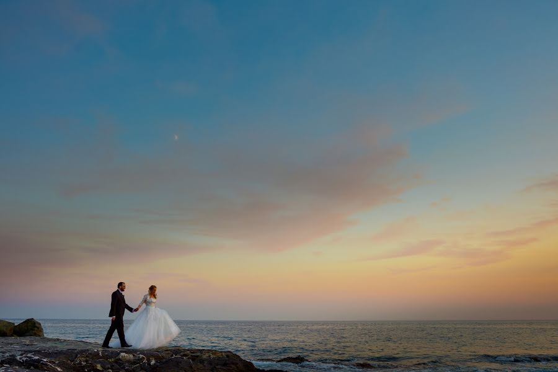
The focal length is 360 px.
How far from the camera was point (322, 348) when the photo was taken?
41.8 metres

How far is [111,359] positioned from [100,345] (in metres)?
4.57

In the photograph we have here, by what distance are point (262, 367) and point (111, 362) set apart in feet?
38.2

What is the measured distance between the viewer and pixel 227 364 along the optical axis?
15.7m

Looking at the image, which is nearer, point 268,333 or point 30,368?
point 30,368

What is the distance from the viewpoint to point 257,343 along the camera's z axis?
48.0 metres

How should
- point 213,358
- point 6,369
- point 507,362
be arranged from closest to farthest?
point 6,369 < point 213,358 < point 507,362

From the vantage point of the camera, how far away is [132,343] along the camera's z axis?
16359 mm

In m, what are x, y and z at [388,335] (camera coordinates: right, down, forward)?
(21.54, 29.47, 71.25)

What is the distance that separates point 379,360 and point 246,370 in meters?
19.4

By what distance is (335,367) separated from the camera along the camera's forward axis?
2448cm

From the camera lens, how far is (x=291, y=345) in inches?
1794

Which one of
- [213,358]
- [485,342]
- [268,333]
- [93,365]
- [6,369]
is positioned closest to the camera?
[6,369]

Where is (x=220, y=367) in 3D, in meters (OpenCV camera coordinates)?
(-2.48, 7.68, 15.34)

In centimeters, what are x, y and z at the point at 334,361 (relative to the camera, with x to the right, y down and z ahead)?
(455, 1435, 2966)

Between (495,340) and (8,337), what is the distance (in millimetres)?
64165

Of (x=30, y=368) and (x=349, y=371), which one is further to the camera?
(x=349, y=371)

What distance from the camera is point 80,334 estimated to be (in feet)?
213

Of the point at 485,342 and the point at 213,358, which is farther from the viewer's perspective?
the point at 485,342

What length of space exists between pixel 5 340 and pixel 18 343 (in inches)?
80.9

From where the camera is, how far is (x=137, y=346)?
1623cm

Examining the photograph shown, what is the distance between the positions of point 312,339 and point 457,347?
22880mm

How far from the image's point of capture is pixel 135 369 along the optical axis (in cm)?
1354
